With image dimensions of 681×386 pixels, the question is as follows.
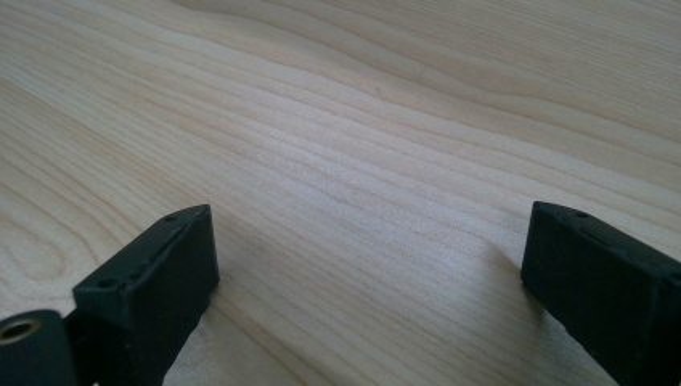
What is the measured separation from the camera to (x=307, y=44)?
14.6 cm

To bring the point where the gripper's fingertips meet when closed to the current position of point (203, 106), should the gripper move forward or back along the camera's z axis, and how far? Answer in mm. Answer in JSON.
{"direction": "forward", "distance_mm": 18}

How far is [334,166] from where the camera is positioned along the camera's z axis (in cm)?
11.8

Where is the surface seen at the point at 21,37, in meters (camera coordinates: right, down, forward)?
(-0.135, -0.066, 0.148)

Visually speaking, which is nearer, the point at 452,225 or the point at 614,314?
the point at 614,314

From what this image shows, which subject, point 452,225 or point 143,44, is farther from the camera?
point 143,44

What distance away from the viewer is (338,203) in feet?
0.367

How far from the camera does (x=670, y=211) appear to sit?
0.111m

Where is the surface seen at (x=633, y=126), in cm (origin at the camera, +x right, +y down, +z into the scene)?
(10.7, -2.4, 12.6)

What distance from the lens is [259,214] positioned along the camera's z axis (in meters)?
0.110

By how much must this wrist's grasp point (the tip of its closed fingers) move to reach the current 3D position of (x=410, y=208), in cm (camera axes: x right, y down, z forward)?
(1.4, -0.2, -0.1)

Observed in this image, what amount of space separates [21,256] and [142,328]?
0.077 meters

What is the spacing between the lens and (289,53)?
5.65 inches

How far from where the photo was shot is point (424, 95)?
133 millimetres

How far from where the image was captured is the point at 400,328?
0.094m

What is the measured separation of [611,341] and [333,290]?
6.3cm

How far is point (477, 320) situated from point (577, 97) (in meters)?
0.097

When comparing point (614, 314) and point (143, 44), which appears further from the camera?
point (143, 44)

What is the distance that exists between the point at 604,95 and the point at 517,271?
8.4cm

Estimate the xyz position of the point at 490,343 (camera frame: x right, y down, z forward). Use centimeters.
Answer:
(4.0, 4.0, 9.2)

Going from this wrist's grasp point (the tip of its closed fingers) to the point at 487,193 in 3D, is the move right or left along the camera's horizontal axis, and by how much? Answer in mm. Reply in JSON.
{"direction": "right", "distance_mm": 39}

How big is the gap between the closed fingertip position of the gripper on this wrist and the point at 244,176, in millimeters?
42

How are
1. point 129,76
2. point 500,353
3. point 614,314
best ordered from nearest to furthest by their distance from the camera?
point 614,314
point 500,353
point 129,76

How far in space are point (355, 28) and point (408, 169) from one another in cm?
7.3

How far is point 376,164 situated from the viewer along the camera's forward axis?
0.389 feet

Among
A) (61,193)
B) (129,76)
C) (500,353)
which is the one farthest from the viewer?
(129,76)

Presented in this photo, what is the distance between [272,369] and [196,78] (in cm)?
11.0
